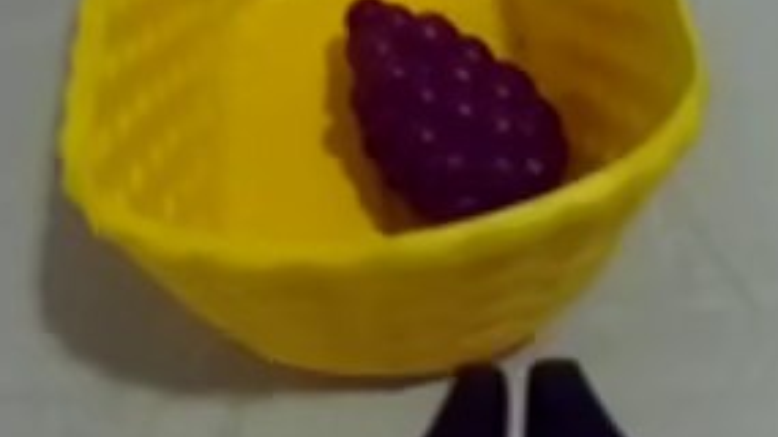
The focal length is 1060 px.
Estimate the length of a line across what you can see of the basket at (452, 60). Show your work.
Real size ≈ 19.3 cm
Opposite edges: (72, 60), (697, 60)
Size in the image = 697 - 72 = 625 px
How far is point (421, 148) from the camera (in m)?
0.369
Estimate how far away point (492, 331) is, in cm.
34.1
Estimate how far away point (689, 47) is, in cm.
30.7
